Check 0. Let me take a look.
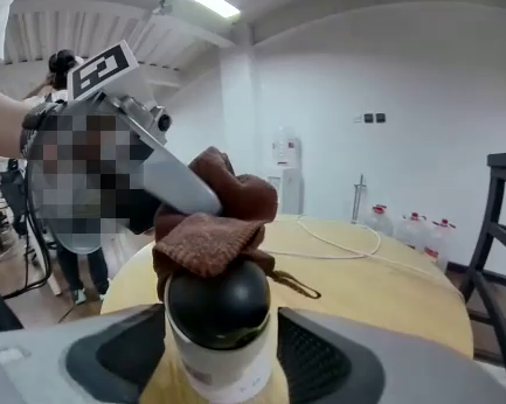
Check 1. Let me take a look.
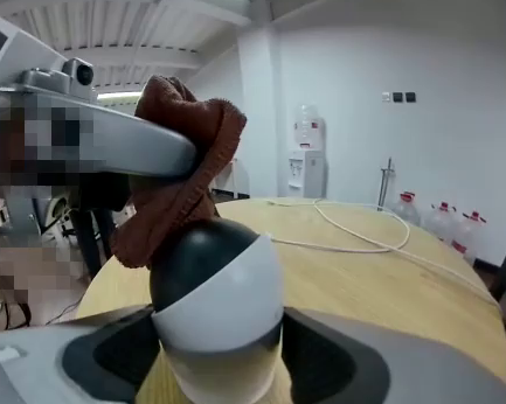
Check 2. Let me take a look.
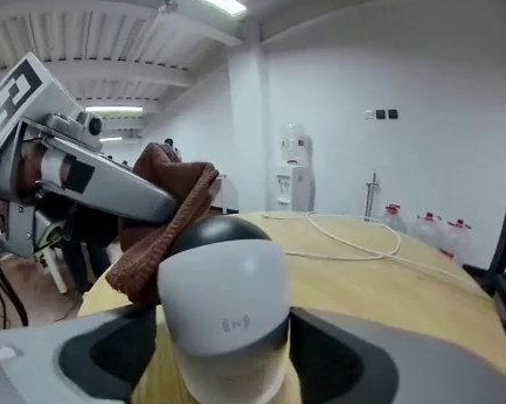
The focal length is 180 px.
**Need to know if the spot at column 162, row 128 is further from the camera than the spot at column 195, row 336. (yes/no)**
yes

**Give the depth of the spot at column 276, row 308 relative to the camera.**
0.2 feet

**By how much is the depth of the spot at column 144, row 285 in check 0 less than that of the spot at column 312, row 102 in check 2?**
5.4 feet

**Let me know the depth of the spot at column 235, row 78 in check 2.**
7.2 feet

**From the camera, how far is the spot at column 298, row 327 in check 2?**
0.2 feet

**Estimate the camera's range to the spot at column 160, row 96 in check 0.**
11.6 feet

